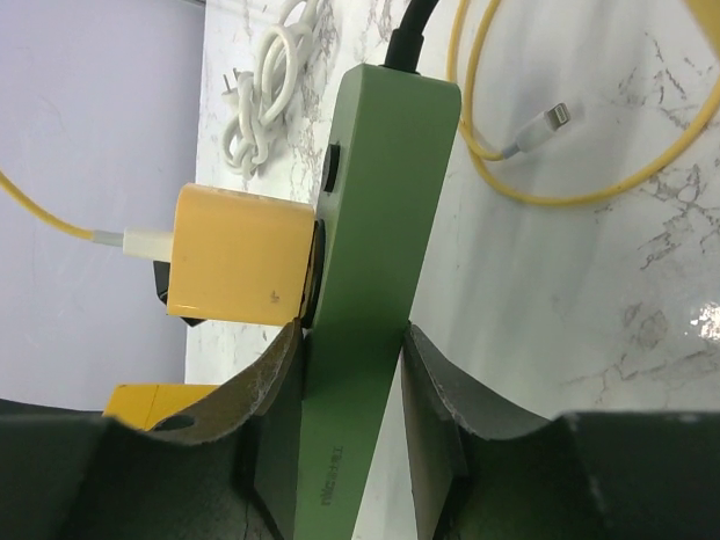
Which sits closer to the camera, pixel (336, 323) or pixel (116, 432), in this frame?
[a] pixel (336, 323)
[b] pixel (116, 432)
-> b
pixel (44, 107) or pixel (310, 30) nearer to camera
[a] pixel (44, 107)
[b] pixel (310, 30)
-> b
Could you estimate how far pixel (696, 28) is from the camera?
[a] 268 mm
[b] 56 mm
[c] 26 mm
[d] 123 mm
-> d
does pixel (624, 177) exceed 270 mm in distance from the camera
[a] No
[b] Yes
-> a
